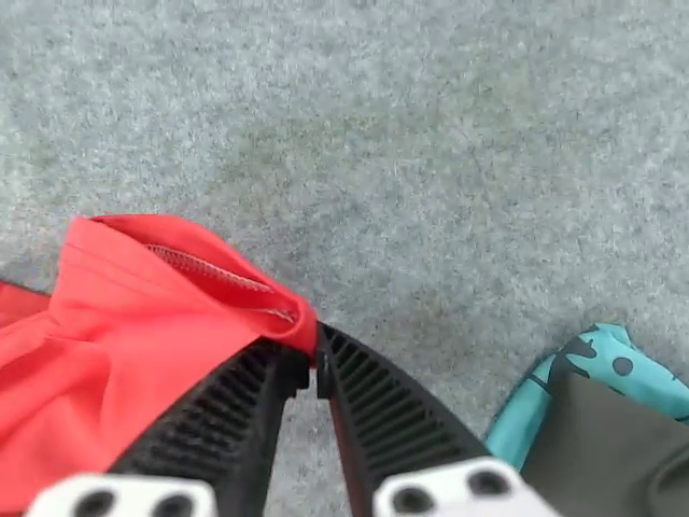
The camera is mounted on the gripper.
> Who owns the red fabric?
Can't tell from the photo
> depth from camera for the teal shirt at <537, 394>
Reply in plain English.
Depth: 10.0 inches.
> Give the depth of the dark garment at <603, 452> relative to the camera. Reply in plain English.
Estimated at 9.2 inches.
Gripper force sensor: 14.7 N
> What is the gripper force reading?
The gripper force sensor reads 14.7 N.
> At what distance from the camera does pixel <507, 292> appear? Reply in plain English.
Depth: 10.5 inches.
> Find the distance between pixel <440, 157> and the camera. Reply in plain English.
About 10.3 inches.
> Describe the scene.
A black gripper with white parts at its base is pinching the edge of a red piece of fabric with visible stitching. A teal fabric with dark patterns and a dark grey fabric lie at the lower right. Everything is on a grey, felt-like surface.
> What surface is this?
A grey, felt-like surface
